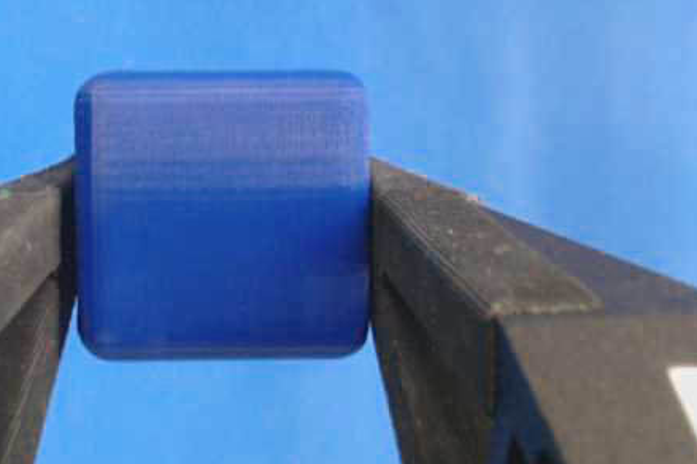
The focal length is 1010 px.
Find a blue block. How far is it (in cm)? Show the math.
Position in the image: (221, 181)
Opposite edges: (77, 216), (367, 213)
Size in pixels = sqrt((367 - 77)^2 + (216 - 213)^2) = 290 px
Physical size: about 4.0 cm
Depth = focal length * physical size / size in pixels = 1010 * 4.0 / 290 = 13.9 cm
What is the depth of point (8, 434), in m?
0.128
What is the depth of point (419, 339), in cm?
13.4
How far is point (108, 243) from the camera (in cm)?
13.9
